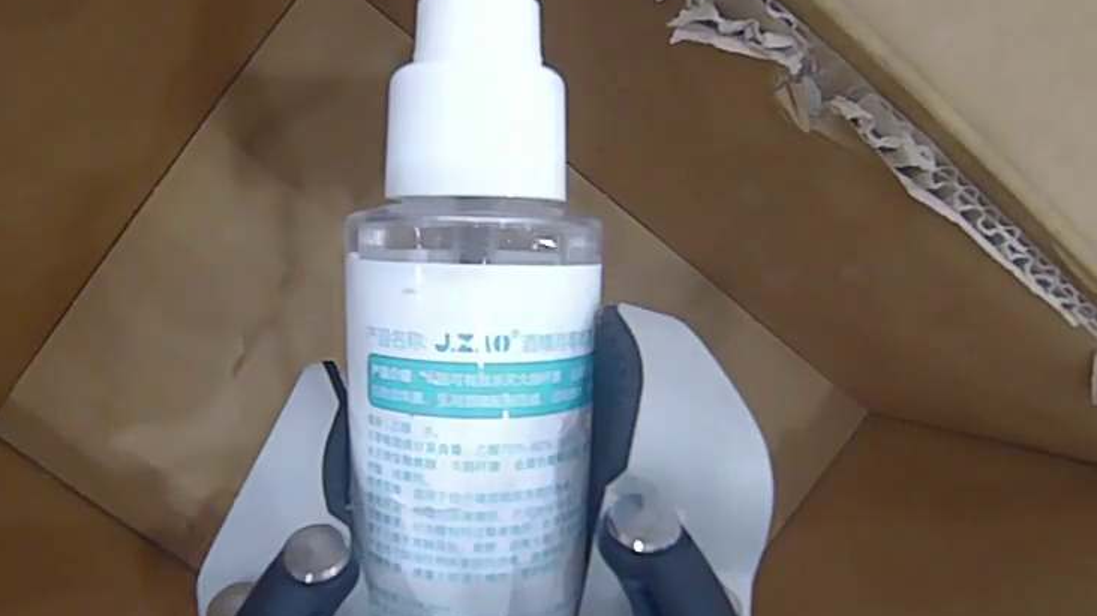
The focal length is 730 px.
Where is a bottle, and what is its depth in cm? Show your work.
Position in the image: (471, 278)
Edge pixels: (348, 351), (592, 351)
Apparent size = 592 − 348 = 244 px
True size ≈ 3.5 cm
Distance = focal length × true size / apparent size = 730 × 3.5 / 244 = 10.5 cm
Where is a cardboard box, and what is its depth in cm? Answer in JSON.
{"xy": [1010, 8], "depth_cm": 13.5}
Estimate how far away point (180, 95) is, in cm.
23.9
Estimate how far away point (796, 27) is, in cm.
14.1
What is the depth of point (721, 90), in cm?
17.2
